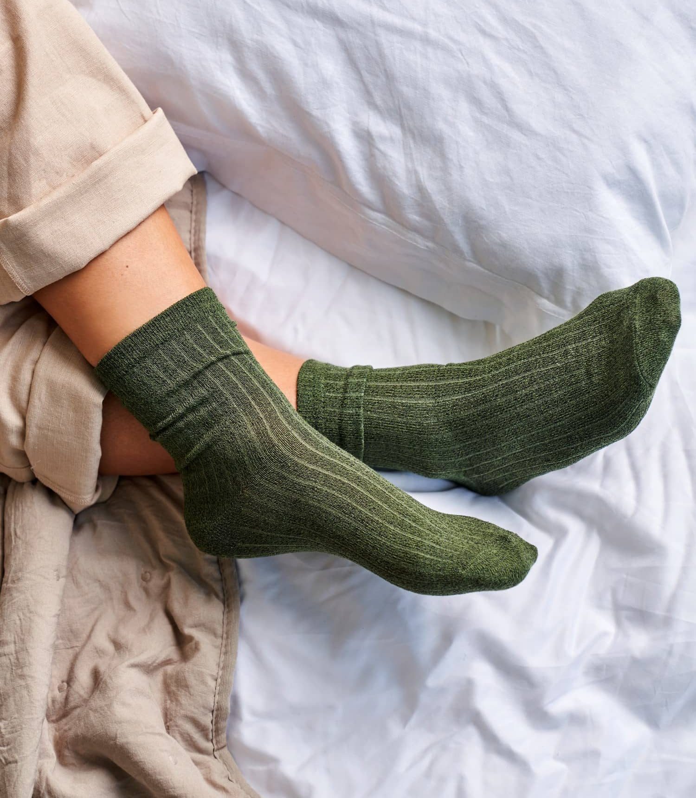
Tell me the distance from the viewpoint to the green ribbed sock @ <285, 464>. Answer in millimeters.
Measured from the camera, the green ribbed sock @ <285, 464> is 696 mm away.
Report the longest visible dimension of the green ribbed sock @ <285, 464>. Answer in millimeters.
At full length, the green ribbed sock @ <285, 464> measures close to 300 mm.
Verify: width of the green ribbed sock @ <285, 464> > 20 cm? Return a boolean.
false
